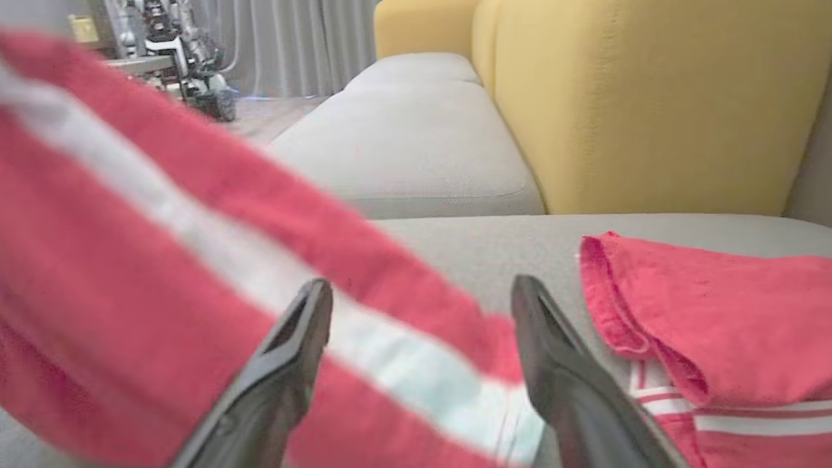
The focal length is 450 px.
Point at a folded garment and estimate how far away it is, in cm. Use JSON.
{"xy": [776, 342], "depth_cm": 23.8}
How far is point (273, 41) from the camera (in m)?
3.72
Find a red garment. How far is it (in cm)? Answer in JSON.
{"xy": [132, 252], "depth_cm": 17.7}
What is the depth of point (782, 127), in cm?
55.6
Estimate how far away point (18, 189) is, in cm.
17.3
